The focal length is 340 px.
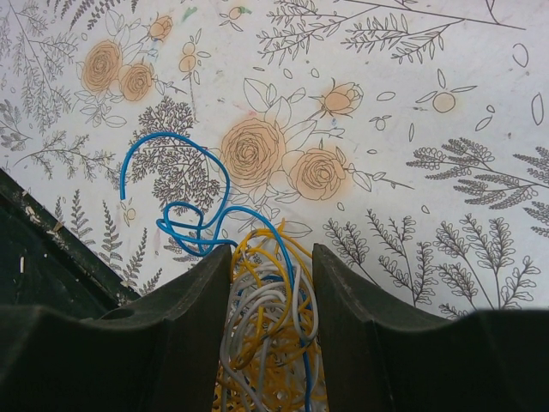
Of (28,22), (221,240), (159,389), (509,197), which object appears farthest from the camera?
(28,22)

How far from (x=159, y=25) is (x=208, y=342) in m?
0.215

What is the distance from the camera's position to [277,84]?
184 millimetres

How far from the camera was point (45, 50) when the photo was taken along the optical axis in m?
0.274

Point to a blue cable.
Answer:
(176,202)

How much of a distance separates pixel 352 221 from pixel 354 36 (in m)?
0.094

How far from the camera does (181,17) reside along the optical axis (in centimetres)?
21.8

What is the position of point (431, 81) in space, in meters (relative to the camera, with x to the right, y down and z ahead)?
(0.071, -0.059, 0.152)

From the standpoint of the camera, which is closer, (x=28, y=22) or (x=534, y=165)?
(x=534, y=165)

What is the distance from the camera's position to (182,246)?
7.71 inches

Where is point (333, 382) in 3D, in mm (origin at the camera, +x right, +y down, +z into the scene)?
(17, 51, 99)

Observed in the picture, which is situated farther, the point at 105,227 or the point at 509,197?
the point at 105,227

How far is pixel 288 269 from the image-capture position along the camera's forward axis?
152mm

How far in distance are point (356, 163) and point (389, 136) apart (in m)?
0.019

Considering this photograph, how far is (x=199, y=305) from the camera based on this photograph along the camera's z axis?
87 millimetres

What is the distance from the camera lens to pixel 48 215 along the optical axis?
0.257 meters

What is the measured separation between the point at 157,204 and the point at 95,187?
58 millimetres

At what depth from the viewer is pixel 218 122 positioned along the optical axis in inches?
7.75
